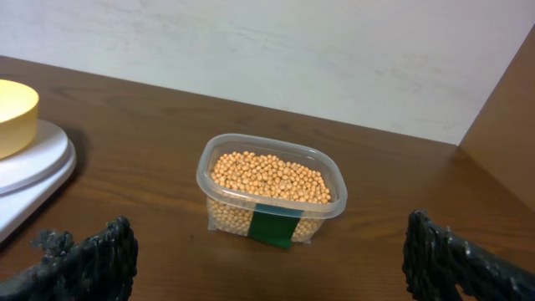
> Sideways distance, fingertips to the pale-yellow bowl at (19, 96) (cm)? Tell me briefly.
27.8 cm left, approximately.
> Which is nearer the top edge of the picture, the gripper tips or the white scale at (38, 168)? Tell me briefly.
The white scale at (38, 168) is closer to the top edge than the gripper tips.
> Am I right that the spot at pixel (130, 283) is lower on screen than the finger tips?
Yes.
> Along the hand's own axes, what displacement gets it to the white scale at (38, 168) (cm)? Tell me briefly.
It's 23.2 cm left, 6.0 cm down and 16.7 cm forward.
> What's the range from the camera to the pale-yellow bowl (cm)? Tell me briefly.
Looks like 30.2 cm.
